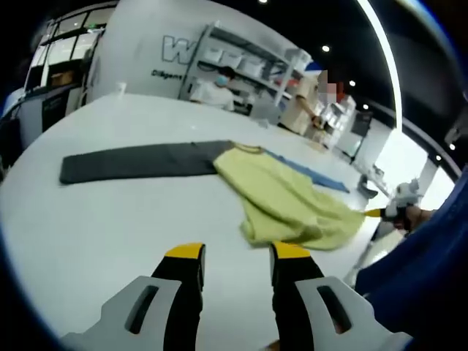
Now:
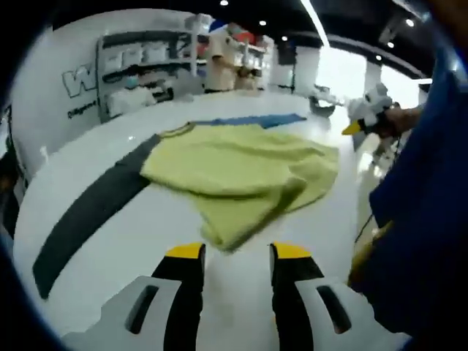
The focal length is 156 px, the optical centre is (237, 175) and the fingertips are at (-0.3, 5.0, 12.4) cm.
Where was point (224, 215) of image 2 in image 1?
[262, 223]
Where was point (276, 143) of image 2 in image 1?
[316, 199]
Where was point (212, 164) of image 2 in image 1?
[266, 188]
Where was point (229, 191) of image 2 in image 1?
[271, 210]
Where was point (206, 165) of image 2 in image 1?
[262, 186]
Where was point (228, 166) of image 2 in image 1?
[276, 195]
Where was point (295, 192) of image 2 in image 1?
[312, 237]
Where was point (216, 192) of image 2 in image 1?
[262, 206]
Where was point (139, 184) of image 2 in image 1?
[208, 170]
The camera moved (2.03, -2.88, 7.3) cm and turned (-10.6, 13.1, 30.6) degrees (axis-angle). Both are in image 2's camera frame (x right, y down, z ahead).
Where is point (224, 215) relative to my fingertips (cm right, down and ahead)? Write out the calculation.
Same point in image 1: (262, 223)
Lens distortion: small
Corrected for the turn = (262, 223) rotated by (10.6, -13.1, -30.6) degrees = (240, 184)
Disparity in y = 184 - 215 = -31 px
Pixels from centre = 184 - 175 = 9 px
Depth = (focal length × move down - pixels from centre × move ahead) / disparity = (156 × (-2.88) - 9 × 7.3) / (-31) = (-449.28 - 65.7) / (-31) = -514.98 / (-31) = 16.6 cm
Right of the camera = (x - centre x) × depth / focal length = (224 - 237) × 16.6 / 156 = -1.4 cm
Down from the camera = (y - centre y) × depth / focal length = (215 - 175) × 16.6 / 156 = 4.3 cm
From the fingertips = (right, down, depth) - fingertips = (-1.4, 4.3, 16.6) - (-0.3, 5.0, 12.4) = (-1.1, -0.7, 4.2) cm
Between the fingers? no
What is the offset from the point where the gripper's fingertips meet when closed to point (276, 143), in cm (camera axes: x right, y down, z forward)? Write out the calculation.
Same point in image 1: (316, 199)
Lens distortion: small
Corrected for the turn = (316, 199) rotated by (10.6, -13.1, -30.6) degrees = (271, 139)
Disparity in x = 271 - 276 = -5 px, too small to triangulate
Estimated depth ≈ 33.6 cm
Right of the camera ≈ 8.7 cm
Down from the camera ≈ -7.2 cm
From the fingertips = (right, down, depth) - fingertips = (8.7, -7.2, 33.6) - (-0.3, 5.0, 12.4) = (9.0, -12.2, 21.2) cm
Between the fingers? no
